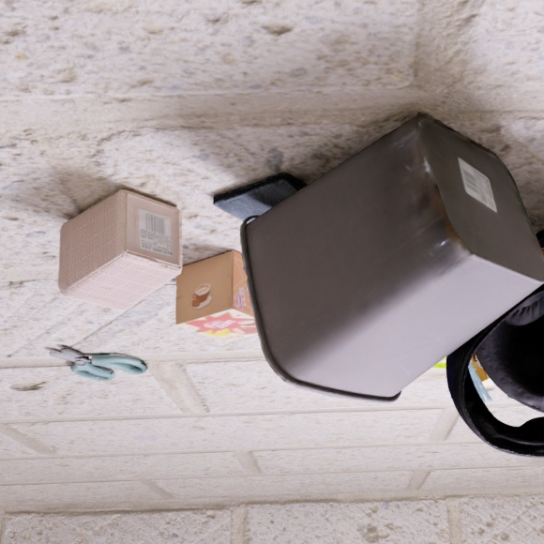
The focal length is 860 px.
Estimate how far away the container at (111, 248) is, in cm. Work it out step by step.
Opposite edges: (59, 248), (181, 248)
Actual span parallel to the image plane ≈ 12.8 cm
Span in pixels = 181 - 59 = 122 px
Distance = focal length × actual span / span in pixels = 860 × 12.8 / 122 = 90.2 cm
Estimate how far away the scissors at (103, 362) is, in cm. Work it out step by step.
Opposite edges: (49, 353), (147, 368)
Actual span parallel to the image plane ≈ 16.2 cm
Span in pixels = √((147 - 49)² + (368 - 353)²) = 99 px
Distance = focal length × actual span / span in pixels = 860 × 16.2 / 99 = 140.7 cm
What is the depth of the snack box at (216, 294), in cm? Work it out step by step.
Opposite edges: (225, 251), (224, 338)
Actual span parallel to the image plane ≈ 10.7 cm
Span in pixels = √((225 - 224)² + (338 - 251)²) = 87 px
Distance = focal length × actual span / span in pixels = 860 × 10.7 / 87 = 105.8 cm
